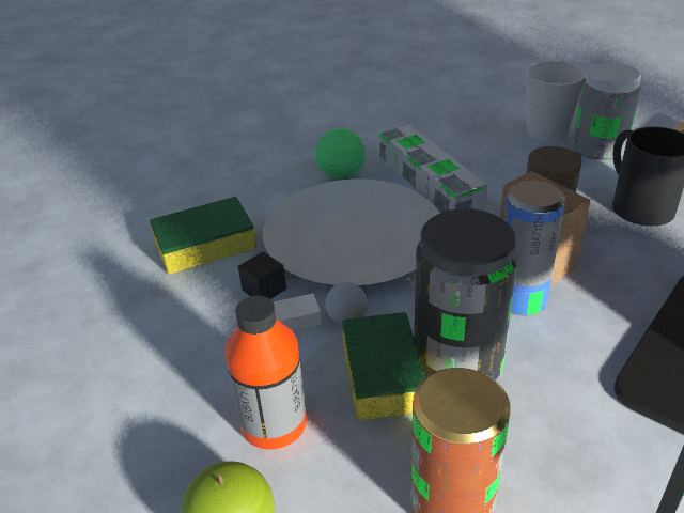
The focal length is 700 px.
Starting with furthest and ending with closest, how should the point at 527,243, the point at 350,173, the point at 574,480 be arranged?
the point at 350,173
the point at 527,243
the point at 574,480

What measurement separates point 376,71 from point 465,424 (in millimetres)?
867

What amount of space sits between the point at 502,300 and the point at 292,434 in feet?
0.690

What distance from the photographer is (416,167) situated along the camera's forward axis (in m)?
0.891

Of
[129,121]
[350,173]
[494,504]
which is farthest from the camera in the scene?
[129,121]

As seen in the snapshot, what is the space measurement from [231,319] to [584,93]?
21.41 inches

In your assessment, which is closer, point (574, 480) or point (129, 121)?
point (574, 480)

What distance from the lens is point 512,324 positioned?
705 millimetres

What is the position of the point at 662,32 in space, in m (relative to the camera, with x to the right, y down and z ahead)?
(0.589, -0.412, 1.288)

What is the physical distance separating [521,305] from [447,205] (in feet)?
0.633

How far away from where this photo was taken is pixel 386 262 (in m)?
0.785

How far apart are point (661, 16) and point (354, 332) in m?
1.066

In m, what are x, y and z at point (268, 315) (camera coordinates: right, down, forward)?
(-0.056, 0.045, 0.531)

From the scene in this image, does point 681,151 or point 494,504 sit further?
point 681,151

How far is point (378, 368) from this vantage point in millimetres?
619

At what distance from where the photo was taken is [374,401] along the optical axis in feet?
1.979

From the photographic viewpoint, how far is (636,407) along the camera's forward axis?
60.7cm

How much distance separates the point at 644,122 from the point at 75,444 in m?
0.869

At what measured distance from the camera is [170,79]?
1.223m

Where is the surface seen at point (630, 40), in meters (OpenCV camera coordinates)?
(0.522, -0.392, 1.268)

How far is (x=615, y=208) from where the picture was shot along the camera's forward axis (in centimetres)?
84.8

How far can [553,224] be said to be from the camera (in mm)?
643
